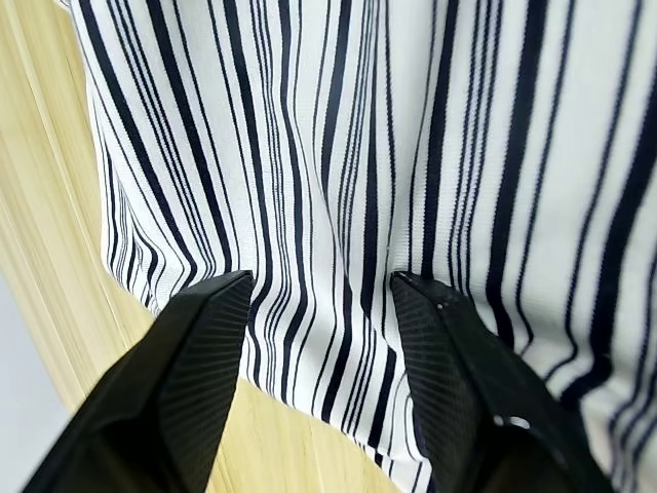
<question>Which is closer to the camera if you compare the spot at (411, 44) and the spot at (338, 415)?</question>
<answer>spot at (411, 44)</answer>
<question>Which is closer to the camera if you compare the spot at (561, 263) and the spot at (330, 205)?</question>
<answer>spot at (561, 263)</answer>
<question>If you stretched a string from the spot at (330, 205) straight to the spot at (561, 263), how long would it be in inches? Digits only.</question>
<answer>2.5</answer>
<question>Depth to the spot at (454, 292), please. Give it in inches. Digits only.</question>
<answer>2.9</answer>
